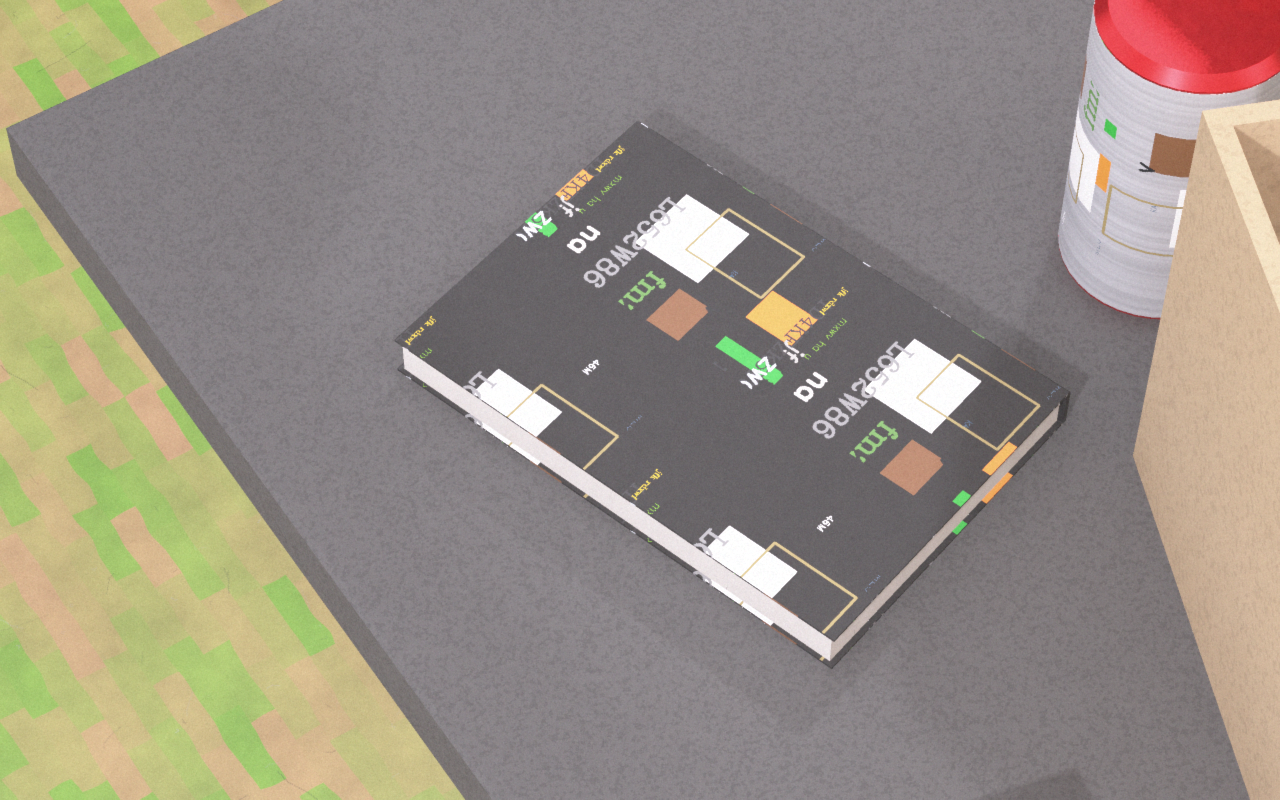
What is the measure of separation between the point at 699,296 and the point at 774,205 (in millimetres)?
62

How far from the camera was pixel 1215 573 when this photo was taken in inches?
40.57

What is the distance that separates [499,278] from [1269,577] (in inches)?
11.49

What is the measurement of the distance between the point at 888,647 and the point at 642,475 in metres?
0.096

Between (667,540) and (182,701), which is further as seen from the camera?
(182,701)

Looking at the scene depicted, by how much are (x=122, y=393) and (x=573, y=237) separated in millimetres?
1152

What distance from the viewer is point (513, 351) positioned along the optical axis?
111.2 cm

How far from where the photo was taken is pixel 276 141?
1.189m

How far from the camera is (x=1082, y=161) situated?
1.105 metres

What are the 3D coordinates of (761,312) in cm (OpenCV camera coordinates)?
(4.0, -2.9, 112.2)

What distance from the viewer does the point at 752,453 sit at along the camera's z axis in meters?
1.087

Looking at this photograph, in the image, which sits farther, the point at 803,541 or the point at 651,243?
the point at 651,243

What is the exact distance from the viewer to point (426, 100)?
1.200 meters

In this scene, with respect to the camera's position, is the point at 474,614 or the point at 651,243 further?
the point at 651,243

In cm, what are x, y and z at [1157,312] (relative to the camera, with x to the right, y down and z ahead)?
(17.4, -2.9, 113.3)

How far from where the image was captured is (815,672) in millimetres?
1057

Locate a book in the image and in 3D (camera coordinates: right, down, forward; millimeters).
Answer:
[734,389], at (31, -3, 1103)

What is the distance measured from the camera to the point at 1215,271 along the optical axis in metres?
0.982
